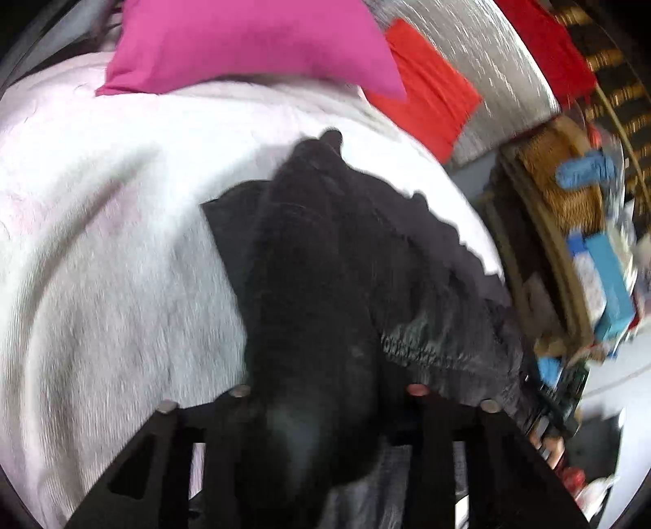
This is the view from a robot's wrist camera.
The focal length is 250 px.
Which sits closer to the camera, point (267, 452) or point (162, 213), in this frame? Answer: Of point (267, 452) and point (162, 213), the lower depth value goes to point (267, 452).
Where along the depth axis is point (259, 385), counting from the camera? Answer: The z-distance from the camera to point (259, 385) is 85 mm.
Calculate the distance from point (162, 213) to point (259, 385). Answer: Taking depth into account, point (162, 213) and point (259, 385) are 119 mm apart.
which one closer to camera, point (441, 421) or point (287, 114)? Answer: Checking point (441, 421) against point (287, 114), the one with less depth is point (441, 421).
